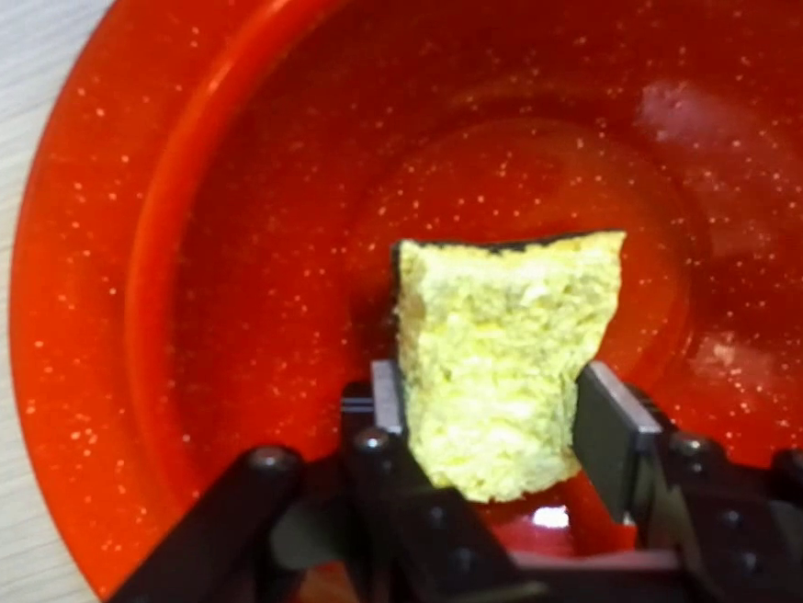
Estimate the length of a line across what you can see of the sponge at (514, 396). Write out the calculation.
True span: about 6.3 cm
Edges: (508, 246), (519, 497)
Apparent span = sqrt((519 - 508)^2 + (497 - 246)^2) = 251 px
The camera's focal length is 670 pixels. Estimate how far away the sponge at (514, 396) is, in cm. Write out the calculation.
Distance = focal length * true span / apparent span = 670 * 6.3 / 251 = 16.8 cm
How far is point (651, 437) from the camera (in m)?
0.131
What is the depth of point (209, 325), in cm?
17.0
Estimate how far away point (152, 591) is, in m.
0.090
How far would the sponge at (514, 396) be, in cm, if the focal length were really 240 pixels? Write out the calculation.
Distance = focal length * true span / apparent span = 240 * 6.3 / 251 = 6.0 cm
